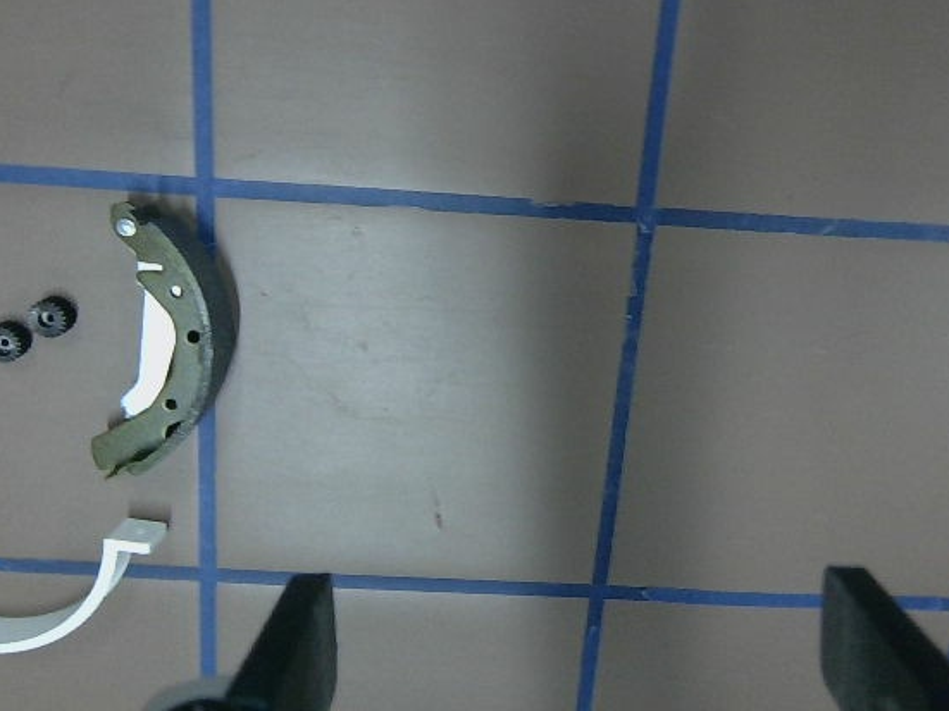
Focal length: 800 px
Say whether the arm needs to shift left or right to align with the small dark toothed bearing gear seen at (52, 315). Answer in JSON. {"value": "left"}
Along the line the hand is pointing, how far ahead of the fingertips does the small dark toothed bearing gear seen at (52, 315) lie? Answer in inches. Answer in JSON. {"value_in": 10.8}
